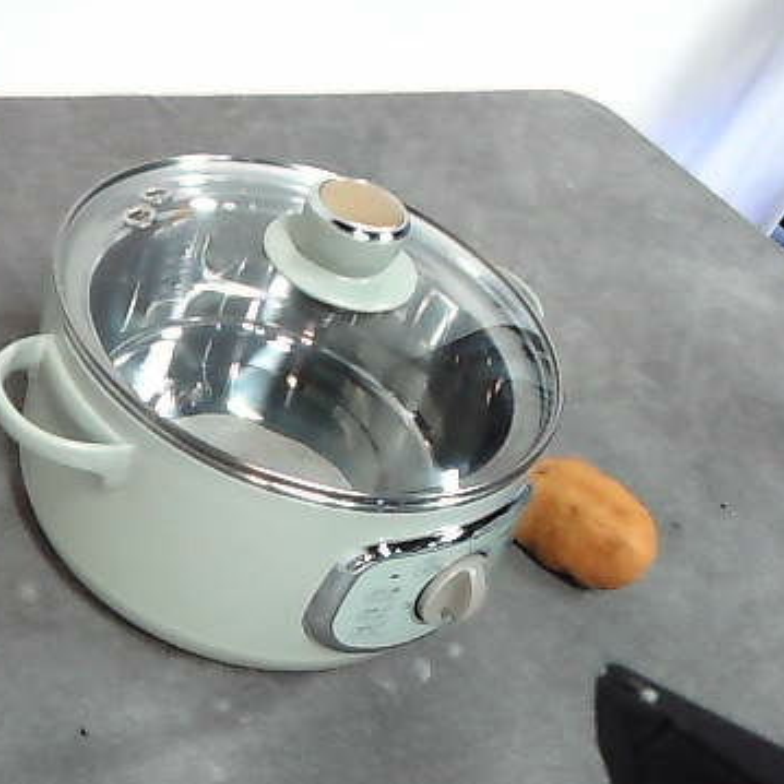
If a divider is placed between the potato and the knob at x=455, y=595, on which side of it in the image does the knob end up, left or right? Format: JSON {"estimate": "left"}
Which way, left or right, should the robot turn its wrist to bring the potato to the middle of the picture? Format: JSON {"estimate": "right"}
